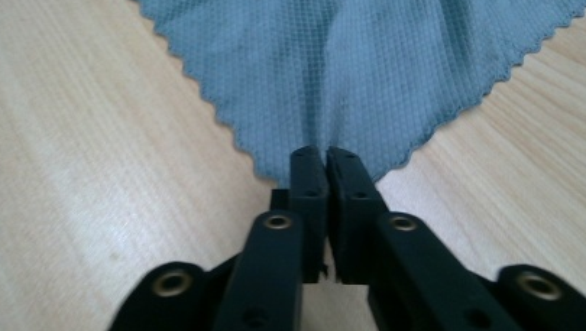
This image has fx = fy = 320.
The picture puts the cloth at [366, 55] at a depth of 0.133 m.
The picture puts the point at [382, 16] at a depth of 0.145 m.
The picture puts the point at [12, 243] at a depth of 0.102 m.
